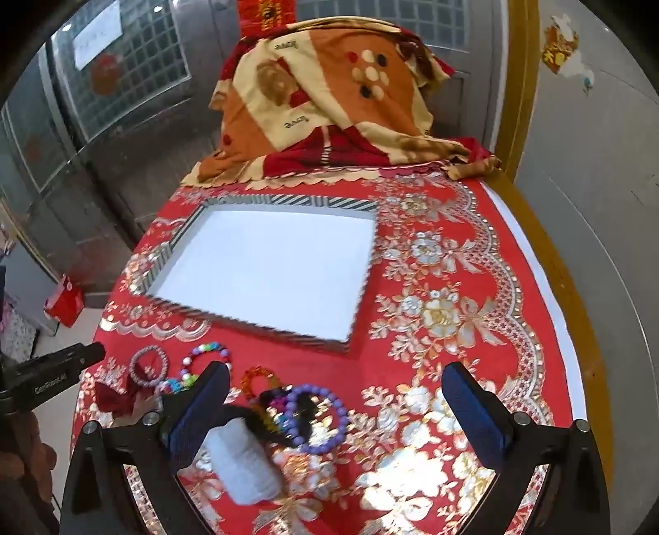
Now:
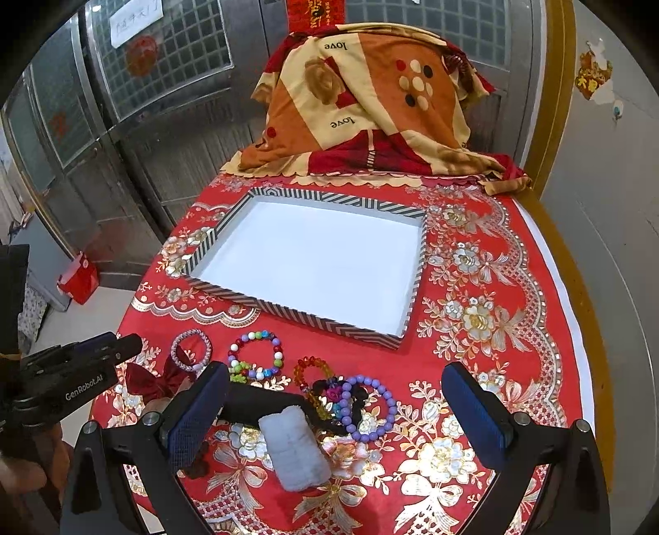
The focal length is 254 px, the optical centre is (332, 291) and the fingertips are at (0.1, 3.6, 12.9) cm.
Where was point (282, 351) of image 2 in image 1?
[231, 362]
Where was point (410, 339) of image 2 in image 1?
[361, 342]
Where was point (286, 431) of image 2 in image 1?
[231, 444]
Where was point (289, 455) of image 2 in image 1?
[234, 468]
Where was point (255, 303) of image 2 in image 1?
[207, 315]
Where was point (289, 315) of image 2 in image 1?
[237, 325]
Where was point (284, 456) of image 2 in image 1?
[230, 470]
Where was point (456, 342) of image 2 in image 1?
[415, 341]
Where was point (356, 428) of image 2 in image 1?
[305, 440]
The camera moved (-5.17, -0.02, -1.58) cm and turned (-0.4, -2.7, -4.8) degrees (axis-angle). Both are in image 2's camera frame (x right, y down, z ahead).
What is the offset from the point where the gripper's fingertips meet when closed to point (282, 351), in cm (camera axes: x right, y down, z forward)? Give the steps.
Same point in image 1: (231, 362)
Lens distortion: too large to triangulate
Depth ≈ 29.3 cm
Right of the camera ≈ -5.9 cm
Down from the camera ≈ 7.1 cm
From the fingertips = (right, down, depth) − fingertips = (-5.9, 7.1, 29.3) − (0.1, 3.6, 12.9) = (-6.0, 3.5, 16.4) cm
If I closed now, would that point be between the fingertips? no
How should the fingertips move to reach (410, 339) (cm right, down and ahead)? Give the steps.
Same point in image 1: (361, 342)
Lens distortion: too large to triangulate
Depth ≈ 28.9 cm
Right of the camera ≈ 9.4 cm
Down from the camera ≈ 5.7 cm
From the fingertips = (right, down, depth) − fingertips = (9.4, 5.7, 28.9) − (0.1, 3.6, 12.9) = (9.3, 2.1, 16.0) cm
If I closed now, would that point be between the fingertips? no
